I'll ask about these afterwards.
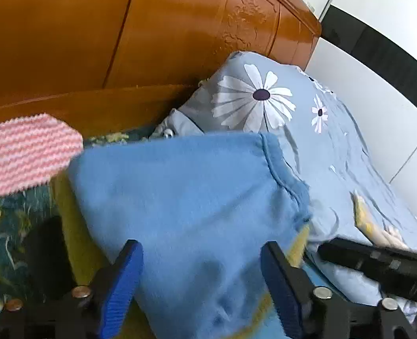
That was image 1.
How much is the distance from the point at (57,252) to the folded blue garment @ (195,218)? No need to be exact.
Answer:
Roughly 15 cm.
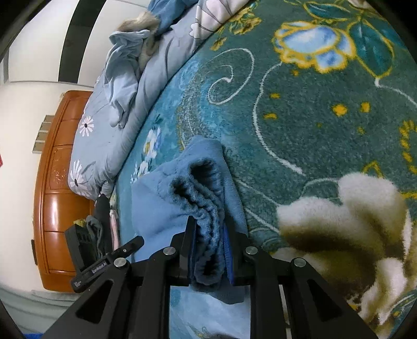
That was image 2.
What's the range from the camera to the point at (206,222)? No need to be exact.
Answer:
About 12 cm.
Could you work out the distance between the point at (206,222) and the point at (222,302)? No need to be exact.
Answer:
Approximately 11 cm.
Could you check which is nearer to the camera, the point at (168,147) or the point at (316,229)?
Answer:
That's the point at (316,229).
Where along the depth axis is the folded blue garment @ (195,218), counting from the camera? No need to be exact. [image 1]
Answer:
Estimated at 17 cm.
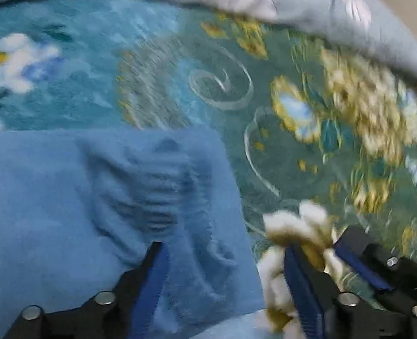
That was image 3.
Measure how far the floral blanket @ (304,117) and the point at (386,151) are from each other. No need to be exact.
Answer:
Roughly 20 cm in a straight line.
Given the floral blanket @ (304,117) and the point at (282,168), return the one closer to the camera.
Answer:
That's the point at (282,168).
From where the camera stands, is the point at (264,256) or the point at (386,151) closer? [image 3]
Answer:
Pretty sure it's the point at (264,256).
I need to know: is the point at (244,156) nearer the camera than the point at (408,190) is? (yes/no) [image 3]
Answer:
yes
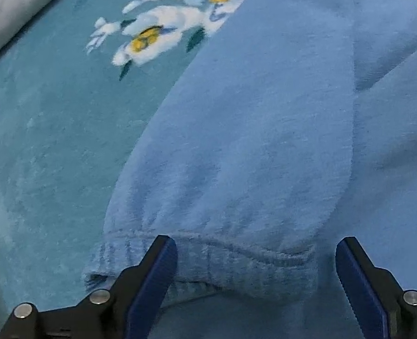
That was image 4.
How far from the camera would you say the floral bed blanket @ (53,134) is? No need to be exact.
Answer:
21 cm, roughly.
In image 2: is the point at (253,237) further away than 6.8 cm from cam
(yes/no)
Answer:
yes
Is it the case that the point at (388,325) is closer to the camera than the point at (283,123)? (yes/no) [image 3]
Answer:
yes
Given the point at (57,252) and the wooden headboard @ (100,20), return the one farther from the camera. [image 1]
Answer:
Looks like the wooden headboard @ (100,20).
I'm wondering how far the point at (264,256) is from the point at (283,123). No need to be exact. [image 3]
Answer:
Around 14 cm, point to point.
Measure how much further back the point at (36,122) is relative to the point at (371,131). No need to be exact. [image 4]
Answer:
The point at (36,122) is 9 cm farther back.
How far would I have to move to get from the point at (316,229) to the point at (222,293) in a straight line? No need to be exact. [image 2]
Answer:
The distance is about 9 cm.
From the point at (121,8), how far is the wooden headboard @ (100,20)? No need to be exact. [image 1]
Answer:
Estimated: 4 cm.
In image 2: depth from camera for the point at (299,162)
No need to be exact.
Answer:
Depth: 10 cm.
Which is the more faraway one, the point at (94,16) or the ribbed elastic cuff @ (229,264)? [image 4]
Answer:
The point at (94,16), I'd say.
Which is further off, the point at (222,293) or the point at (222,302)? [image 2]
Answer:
It would be the point at (222,302).
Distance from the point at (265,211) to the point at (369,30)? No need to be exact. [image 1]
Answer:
I'd say 179 cm.
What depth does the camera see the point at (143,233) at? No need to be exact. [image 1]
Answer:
I'd estimate 14 cm.
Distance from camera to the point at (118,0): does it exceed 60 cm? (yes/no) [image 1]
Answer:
no
